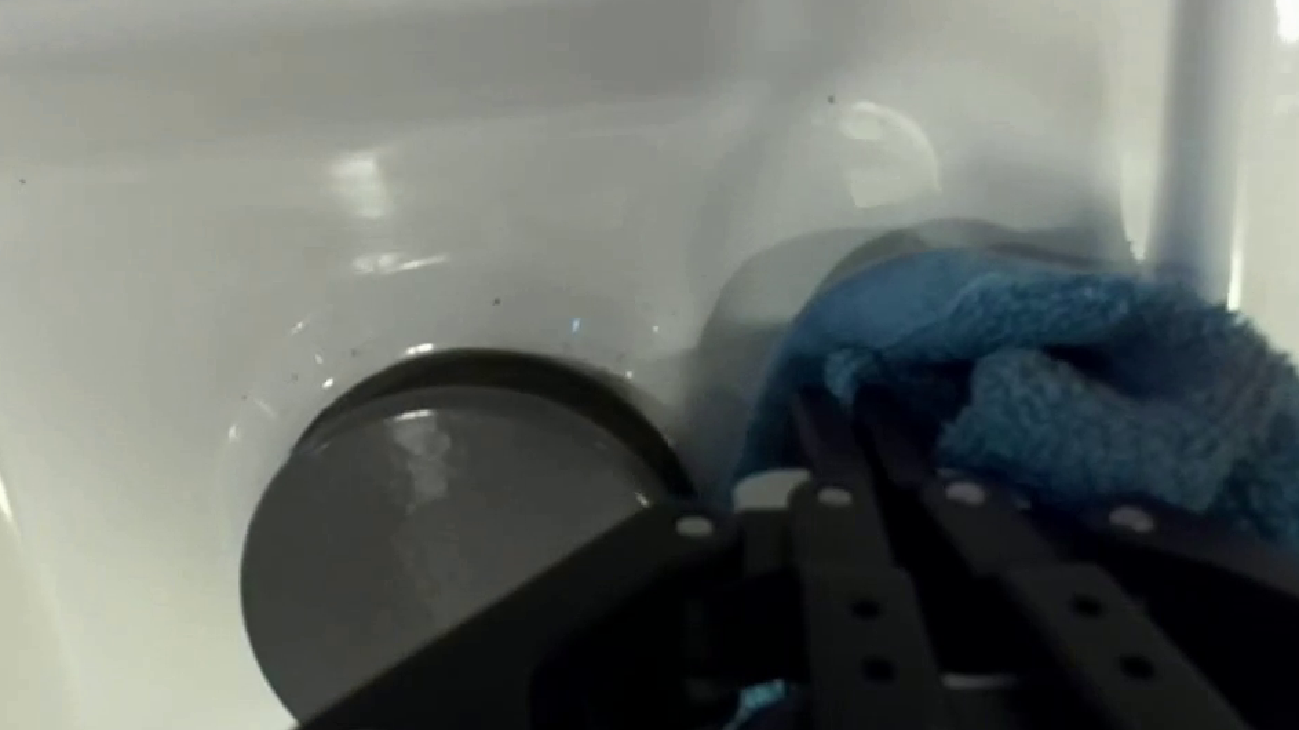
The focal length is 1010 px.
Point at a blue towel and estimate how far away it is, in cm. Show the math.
Position in the image: (1101, 390)
Endpoints: (1055, 505), (1091, 272)
Span in pixels = √((1091 - 1055)² + (505 - 272)²) = 236 px
True span ≈ 3.5 cm
Distance = focal length × true span / span in pixels = 1010 × 3.5 / 236 = 15.0 cm
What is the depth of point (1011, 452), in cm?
13.8
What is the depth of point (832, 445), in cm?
14.5
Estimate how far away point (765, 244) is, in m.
0.172
